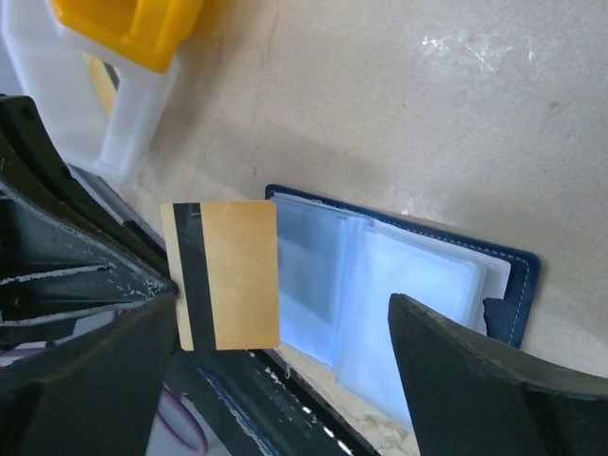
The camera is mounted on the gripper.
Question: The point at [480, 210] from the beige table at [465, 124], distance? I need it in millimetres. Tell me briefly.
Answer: Around 36 mm.

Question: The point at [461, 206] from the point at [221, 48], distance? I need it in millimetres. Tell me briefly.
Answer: Around 190 mm.

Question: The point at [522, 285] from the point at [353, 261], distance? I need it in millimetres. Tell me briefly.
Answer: Around 80 mm.

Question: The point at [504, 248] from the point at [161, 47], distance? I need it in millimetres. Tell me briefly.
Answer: Around 222 mm.

